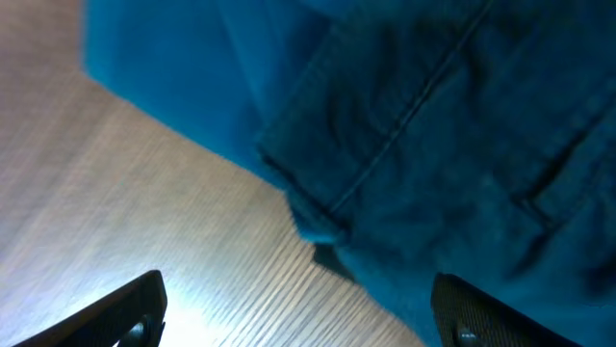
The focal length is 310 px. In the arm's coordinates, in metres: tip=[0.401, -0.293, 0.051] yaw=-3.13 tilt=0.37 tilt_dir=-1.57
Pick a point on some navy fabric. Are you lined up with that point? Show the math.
Navy fabric: at (437, 144)
Spot straight below the gripper: (304, 241)
Gap right in the picture: about 0.060 m
Gap up in the picture: about 0.045 m
Picture right, in the arm's axes = (cos(yaw), sin(yaw)) = (cos(-3.13), sin(-3.13)) = (-1.000, -0.012)
Picture up, in the arm's axes = (-sin(yaw), cos(yaw)) = (0.012, -1.000)
Move = gap right * picture right + gap up * picture up = 0.060 * (-1.000, -0.012) + 0.045 * (0.012, -1.000) = (-0.059, -0.046) m
Target = tip + move = (0.401, -0.293) + (-0.059, -0.046) = (0.342, -0.339) m
Length of the move = sqrt((-0.059)^2 + (-0.046)^2) = 0.075 m
Lined up (within 0.02 m)? 0.075 >= 0.02, so no
